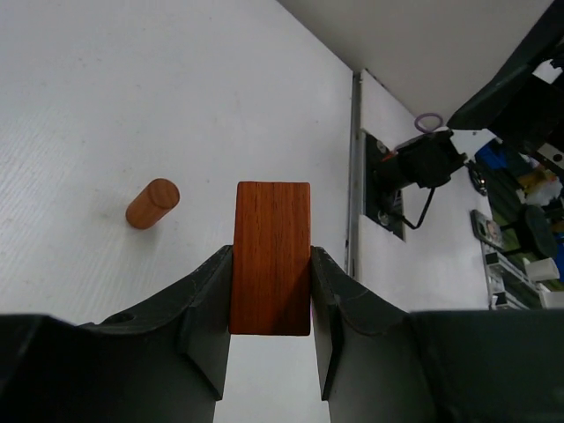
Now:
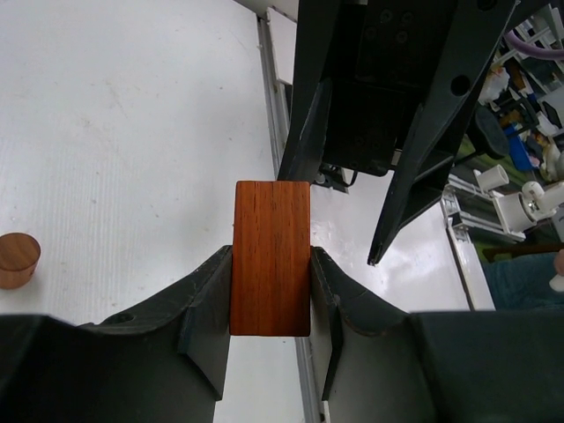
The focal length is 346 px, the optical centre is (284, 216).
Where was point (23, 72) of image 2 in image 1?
[181, 70]
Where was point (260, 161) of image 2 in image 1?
[337, 191]
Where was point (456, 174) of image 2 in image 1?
[505, 256]
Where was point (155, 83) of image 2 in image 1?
[269, 104]
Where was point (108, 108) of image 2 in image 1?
[232, 113]
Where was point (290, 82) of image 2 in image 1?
[371, 132]
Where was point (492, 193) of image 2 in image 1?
[539, 285]
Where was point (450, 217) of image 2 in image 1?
[495, 295]
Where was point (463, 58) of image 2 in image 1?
moved
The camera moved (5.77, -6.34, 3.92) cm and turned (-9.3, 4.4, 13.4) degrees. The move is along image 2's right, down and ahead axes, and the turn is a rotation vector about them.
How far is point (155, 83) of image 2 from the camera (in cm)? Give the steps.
Same point in image 1: (269, 104)
Lens distortion: small
Without the rotation = (269, 104) rotated by (9.3, -4.4, -13.4) degrees = (206, 47)
Shift in x = 206 − 155 = 51 px
Pixels from centre = 206 − 284 = -78 px
Depth = (focal length × move right − pixels from centre × move ahead) / shift = (346 × 5.77 − (-78) × 3.92) / 51 = (1996.42 − (-305.76)) / 51 = 2302.18 / 51 = 45.1 cm
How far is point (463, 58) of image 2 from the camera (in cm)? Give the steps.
Same point in image 1: it moved, so can't triangulate
Depth ≈ 13.5 cm
